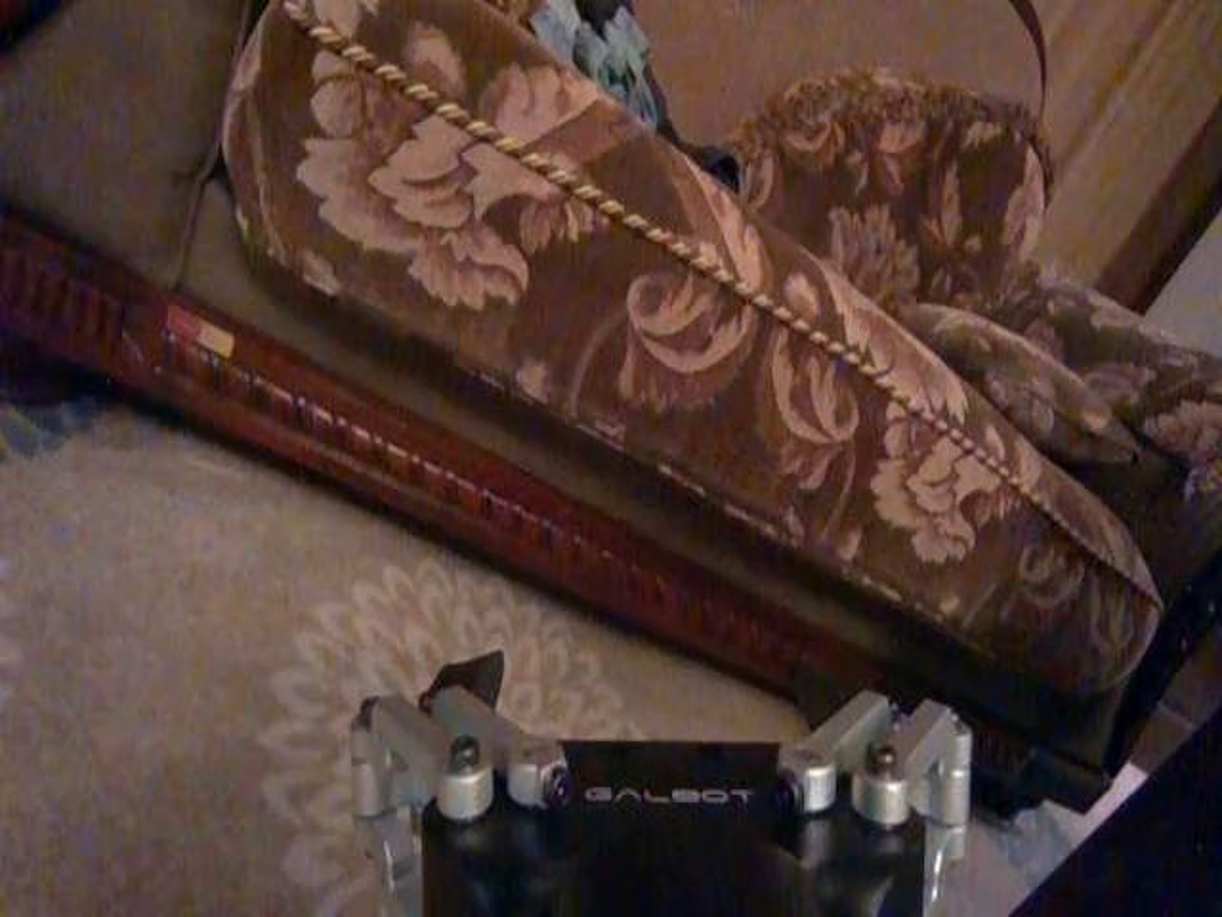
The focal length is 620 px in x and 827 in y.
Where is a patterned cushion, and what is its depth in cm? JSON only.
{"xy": [485, 205], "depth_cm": 51.7}
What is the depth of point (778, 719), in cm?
99.2
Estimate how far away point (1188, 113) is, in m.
2.433
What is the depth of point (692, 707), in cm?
88.9
